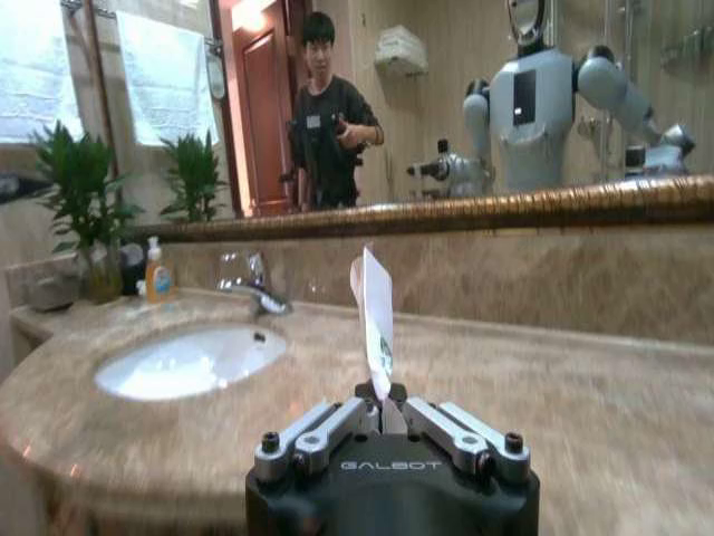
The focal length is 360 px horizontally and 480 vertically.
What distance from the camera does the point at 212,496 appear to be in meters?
0.396

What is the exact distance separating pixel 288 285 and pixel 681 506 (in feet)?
2.733

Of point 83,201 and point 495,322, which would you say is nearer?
point 495,322

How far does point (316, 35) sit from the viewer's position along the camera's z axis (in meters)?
1.924

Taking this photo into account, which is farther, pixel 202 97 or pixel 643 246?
pixel 202 97

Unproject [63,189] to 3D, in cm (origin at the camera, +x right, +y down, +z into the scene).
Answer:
(-99.3, -21.7, 121.0)

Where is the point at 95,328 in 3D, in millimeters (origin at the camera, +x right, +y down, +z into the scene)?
(-714, 108, 977)

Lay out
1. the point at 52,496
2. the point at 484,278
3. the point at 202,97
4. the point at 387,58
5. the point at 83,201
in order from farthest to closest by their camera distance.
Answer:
the point at 387,58 > the point at 202,97 > the point at 83,201 > the point at 484,278 > the point at 52,496

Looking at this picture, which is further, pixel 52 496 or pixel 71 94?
pixel 71 94

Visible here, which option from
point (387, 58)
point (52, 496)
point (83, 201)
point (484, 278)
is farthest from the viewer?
point (387, 58)

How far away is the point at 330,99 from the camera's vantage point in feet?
6.332

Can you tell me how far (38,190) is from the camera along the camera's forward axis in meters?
1.446

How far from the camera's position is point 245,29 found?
2.690 meters

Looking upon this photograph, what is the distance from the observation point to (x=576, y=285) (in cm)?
57.7

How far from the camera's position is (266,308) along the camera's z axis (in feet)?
3.054

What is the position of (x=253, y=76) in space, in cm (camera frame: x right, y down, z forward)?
(-78.2, -110.5, 268.4)

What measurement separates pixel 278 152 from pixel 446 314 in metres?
2.173

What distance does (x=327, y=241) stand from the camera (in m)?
0.879

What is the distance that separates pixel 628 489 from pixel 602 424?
8.6 cm

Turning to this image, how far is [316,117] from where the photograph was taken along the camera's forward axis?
1.906 meters

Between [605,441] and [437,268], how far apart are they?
390 millimetres

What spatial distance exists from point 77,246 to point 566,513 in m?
1.502

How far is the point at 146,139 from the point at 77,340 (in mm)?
950
